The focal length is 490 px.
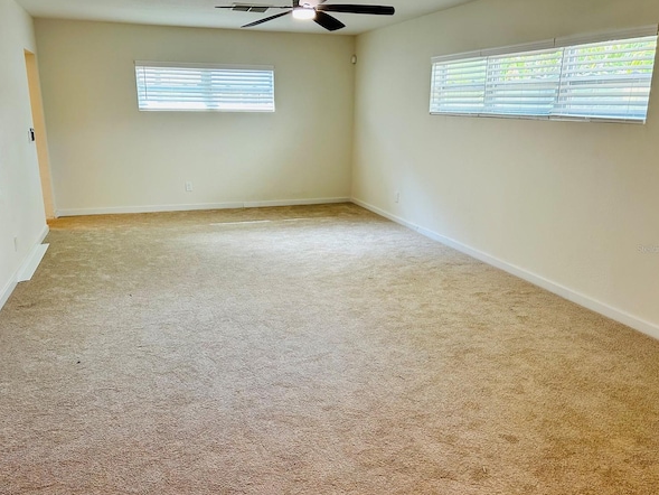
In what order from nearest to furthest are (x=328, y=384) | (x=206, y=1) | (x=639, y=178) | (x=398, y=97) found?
(x=328, y=384)
(x=639, y=178)
(x=206, y=1)
(x=398, y=97)

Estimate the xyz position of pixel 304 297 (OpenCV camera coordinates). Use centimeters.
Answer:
(-19, 38, 376)

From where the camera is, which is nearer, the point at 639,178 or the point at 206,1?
the point at 639,178

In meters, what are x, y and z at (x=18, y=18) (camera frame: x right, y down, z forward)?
(-3.08, -2.27, 4.79)

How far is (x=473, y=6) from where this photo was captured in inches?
177

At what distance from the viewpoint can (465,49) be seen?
466 centimetres

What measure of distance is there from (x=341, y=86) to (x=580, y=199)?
168 inches

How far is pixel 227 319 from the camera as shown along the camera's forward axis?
3.35 meters

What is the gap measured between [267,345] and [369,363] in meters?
0.64

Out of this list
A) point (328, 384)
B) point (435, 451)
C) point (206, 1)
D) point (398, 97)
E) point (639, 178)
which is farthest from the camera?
point (398, 97)

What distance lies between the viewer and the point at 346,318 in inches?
134

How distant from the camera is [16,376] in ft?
8.52

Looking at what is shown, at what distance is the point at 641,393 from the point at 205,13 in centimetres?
508

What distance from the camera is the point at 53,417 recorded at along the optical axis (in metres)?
2.27

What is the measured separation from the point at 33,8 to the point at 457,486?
5.80 m

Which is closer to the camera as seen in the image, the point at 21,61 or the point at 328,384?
the point at 328,384

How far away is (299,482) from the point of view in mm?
1920

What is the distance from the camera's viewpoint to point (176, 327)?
127 inches

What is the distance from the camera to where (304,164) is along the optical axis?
7154mm

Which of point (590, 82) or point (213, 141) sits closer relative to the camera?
point (590, 82)

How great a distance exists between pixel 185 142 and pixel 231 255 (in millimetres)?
2513

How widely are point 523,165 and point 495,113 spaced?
0.58m

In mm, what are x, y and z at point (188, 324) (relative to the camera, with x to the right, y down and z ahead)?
(-952, 517, 3278)
